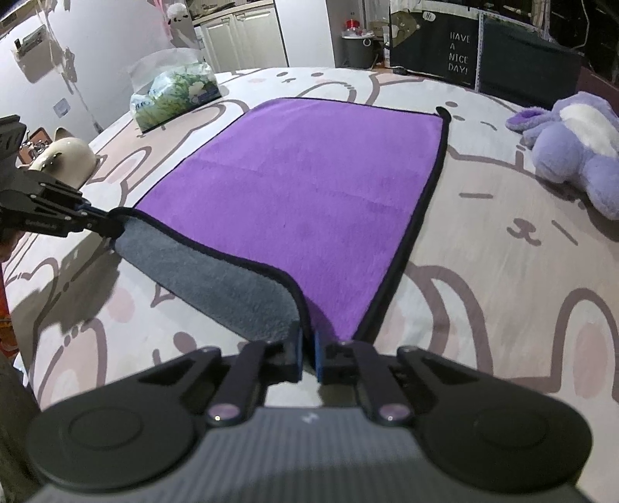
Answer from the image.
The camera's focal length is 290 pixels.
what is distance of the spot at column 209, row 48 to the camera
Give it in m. Depth: 2.125 m.
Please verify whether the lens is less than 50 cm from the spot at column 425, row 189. yep
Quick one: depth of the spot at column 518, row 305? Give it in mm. Roughly 169 mm from the viewpoint.
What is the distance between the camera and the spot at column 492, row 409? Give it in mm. 50 mm, roughly.
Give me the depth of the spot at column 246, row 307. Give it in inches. Depth: 7.3 in.
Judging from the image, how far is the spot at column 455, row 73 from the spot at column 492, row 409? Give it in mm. Around 2120 mm.
